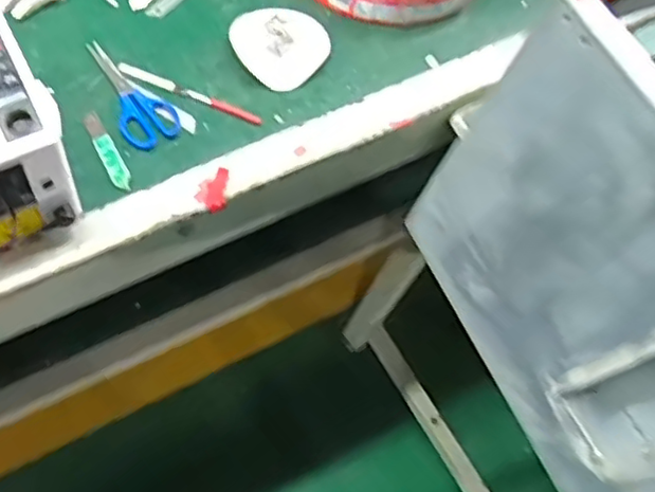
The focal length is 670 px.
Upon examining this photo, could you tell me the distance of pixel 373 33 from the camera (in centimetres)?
78.4

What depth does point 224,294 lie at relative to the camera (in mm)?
1242

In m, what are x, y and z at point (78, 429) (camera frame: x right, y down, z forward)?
(-0.471, 0.348, 1.184)

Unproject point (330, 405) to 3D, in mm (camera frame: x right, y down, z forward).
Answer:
(-5, 315, 1338)

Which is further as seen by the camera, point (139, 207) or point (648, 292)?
point (139, 207)

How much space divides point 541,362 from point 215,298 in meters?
0.764

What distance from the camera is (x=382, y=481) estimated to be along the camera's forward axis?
1340mm

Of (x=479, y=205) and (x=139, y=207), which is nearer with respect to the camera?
(x=479, y=205)

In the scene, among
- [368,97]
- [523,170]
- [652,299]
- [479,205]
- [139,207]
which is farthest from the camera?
[368,97]

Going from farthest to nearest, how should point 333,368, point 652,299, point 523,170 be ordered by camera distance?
point 333,368 > point 523,170 > point 652,299

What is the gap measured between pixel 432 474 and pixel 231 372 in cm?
42.3

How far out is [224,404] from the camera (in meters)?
1.312

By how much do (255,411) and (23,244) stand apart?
80.6 cm

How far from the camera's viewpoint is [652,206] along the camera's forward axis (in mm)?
427

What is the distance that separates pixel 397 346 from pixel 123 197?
0.718m

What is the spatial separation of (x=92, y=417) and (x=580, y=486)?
0.895 meters

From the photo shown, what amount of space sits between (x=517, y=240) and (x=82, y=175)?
412 millimetres

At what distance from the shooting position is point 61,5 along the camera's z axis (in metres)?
0.735

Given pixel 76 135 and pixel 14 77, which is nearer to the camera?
pixel 14 77

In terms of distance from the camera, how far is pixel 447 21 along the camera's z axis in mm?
819

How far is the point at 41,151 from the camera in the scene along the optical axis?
20.88 inches

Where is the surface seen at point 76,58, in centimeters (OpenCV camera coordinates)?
(-28.5, -21.2, 71.3)

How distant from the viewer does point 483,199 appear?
572 millimetres
